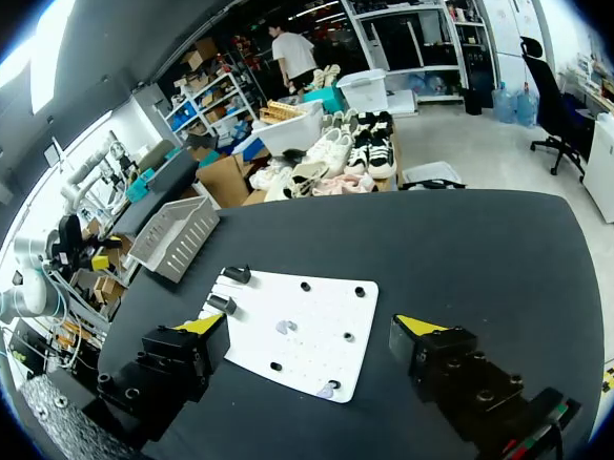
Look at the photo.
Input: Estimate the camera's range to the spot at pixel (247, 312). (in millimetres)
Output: 325 mm
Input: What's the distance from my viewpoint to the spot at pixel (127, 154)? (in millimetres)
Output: 1108 mm
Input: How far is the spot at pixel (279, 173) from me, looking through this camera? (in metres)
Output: 1.052 m
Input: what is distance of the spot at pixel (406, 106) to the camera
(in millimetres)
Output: 1129 mm
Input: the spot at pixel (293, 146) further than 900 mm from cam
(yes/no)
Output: Yes
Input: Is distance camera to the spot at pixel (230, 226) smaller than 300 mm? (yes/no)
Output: No
